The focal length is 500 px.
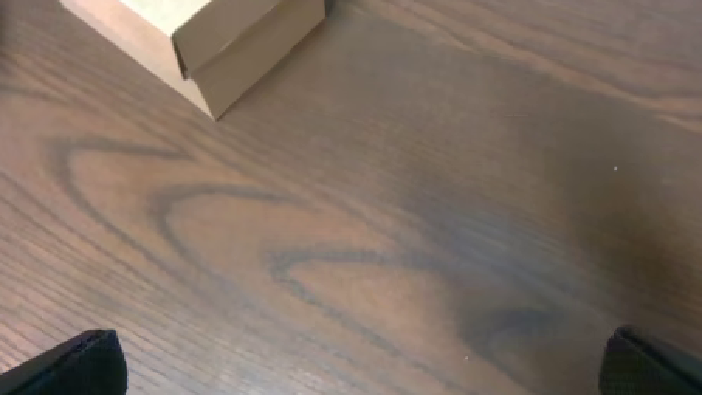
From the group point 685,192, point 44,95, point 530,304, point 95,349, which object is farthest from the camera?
point 44,95

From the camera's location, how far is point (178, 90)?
1.293ft

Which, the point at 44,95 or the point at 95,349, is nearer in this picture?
the point at 95,349

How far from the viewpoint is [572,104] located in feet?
1.26

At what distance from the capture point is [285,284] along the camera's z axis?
33.7 cm

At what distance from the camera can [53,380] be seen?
7.9 centimetres

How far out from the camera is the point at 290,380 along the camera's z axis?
0.31m

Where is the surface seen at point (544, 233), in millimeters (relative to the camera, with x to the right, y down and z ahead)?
(134, 25, 345)

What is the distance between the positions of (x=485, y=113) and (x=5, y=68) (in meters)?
0.39

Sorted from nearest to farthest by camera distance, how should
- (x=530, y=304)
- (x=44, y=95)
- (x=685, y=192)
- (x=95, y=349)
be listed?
1. (x=95, y=349)
2. (x=530, y=304)
3. (x=685, y=192)
4. (x=44, y=95)

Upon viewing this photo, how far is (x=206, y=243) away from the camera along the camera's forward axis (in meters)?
0.35

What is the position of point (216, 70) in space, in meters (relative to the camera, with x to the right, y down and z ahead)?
(-0.094, -0.089, 0.349)

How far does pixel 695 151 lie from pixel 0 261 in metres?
0.50

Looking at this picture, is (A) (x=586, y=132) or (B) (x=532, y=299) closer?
(B) (x=532, y=299)

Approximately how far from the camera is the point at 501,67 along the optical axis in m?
0.40

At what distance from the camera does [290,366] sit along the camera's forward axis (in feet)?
1.04

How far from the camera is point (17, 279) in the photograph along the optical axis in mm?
344

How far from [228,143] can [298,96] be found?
0.215ft

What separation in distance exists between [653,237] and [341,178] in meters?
0.22

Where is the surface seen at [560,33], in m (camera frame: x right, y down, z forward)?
(0.176, -0.138, 0.414)

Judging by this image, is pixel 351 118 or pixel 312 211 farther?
pixel 351 118

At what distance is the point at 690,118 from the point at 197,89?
1.210 ft
